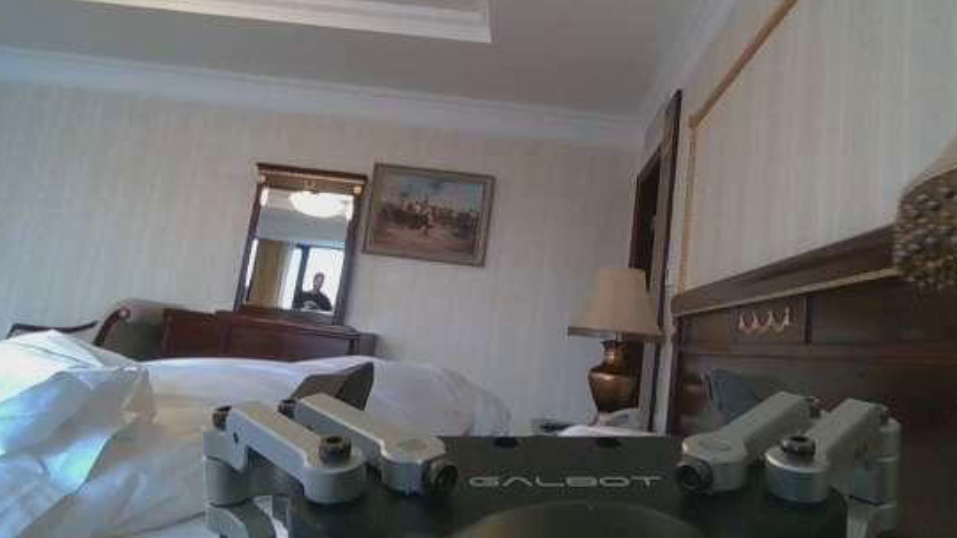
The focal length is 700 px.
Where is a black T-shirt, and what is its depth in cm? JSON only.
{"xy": [312, 299], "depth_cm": 442.5}
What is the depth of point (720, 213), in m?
2.431
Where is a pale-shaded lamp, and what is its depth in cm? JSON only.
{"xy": [618, 314], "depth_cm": 299.9}
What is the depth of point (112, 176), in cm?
461.7
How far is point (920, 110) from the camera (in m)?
1.170
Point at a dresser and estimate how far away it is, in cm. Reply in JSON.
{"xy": [260, 335], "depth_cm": 395.4}
